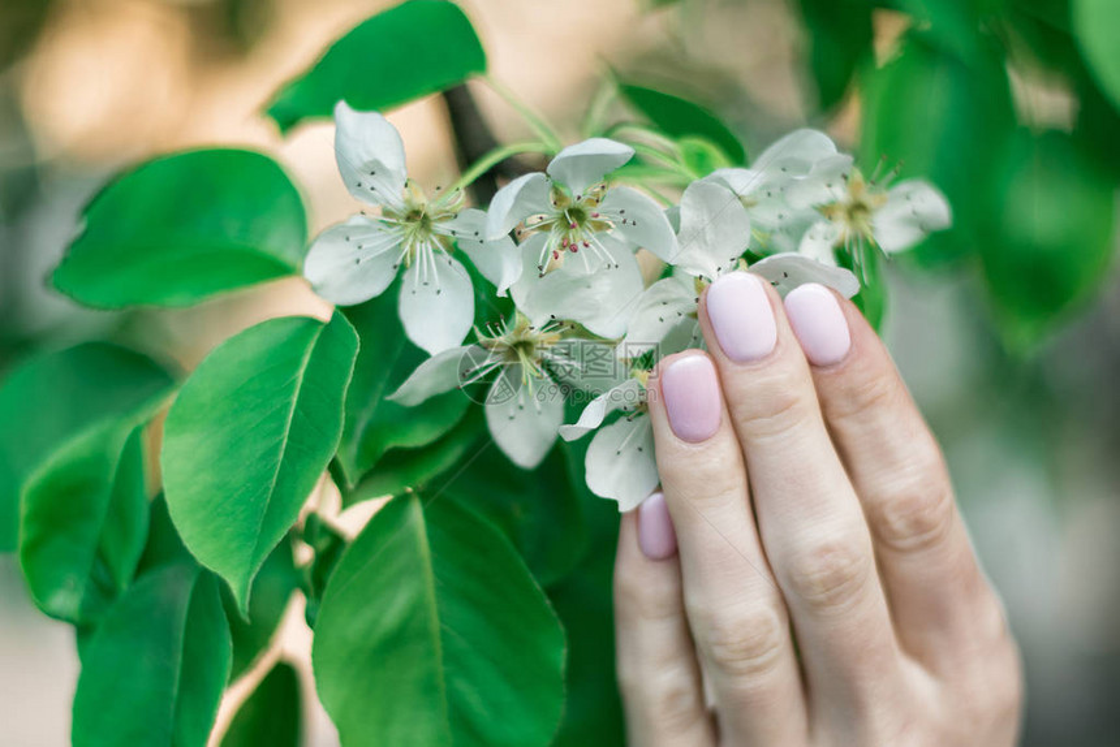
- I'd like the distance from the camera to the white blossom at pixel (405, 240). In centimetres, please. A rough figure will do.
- 21 cm.
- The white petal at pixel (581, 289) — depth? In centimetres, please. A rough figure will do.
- 20 cm.
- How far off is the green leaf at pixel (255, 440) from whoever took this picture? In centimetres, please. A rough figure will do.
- 19 cm.
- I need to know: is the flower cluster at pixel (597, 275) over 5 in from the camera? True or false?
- True.
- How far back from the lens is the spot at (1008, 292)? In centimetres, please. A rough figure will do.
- 29 cm.
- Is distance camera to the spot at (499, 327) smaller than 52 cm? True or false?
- True.
